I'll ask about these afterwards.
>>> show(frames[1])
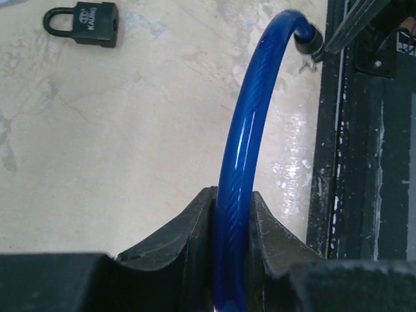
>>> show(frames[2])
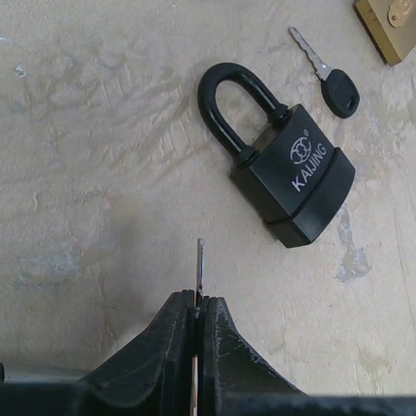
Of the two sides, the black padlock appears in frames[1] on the left.
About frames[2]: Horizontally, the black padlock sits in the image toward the right.
